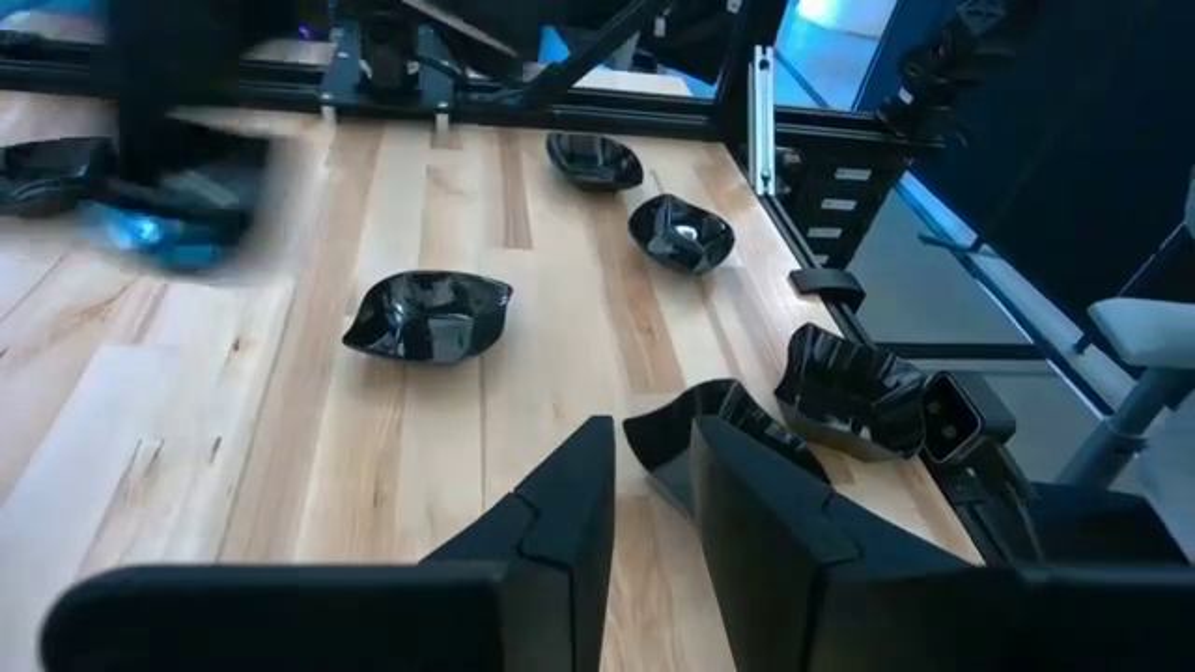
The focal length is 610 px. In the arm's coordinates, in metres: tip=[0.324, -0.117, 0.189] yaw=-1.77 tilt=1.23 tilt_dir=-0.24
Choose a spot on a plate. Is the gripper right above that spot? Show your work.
Plate: pixel (676, 426)
Where the gripper would land: below the image
Gap right in the image ≈ 0.050 m
Gap up in the image ≈ 0.164 m
Image right, in the arm's axes = (cos(yaw), sin(yaw)) = (cos(-1.77), sin(-1.77)) = (-0.198, -0.980)
Image up, in the arm's axes = (-sin(yaw), cos(yaw)) = (0.980, -0.198)
Move = gap right · image right + gap up · image up = 0.050 · (-0.198, -0.980) + 0.164 · (0.980, -0.198) = (0.151, -0.081) m
New position = tip + move = (0.324, -0.117) + (0.151, -0.081) = (0.475, -0.198) m
Distance to move = √(0.151² + (-0.081)²) = 0.171 m
Lined up (within 0.02 m)? 0.171 ≥ 0.02, so no
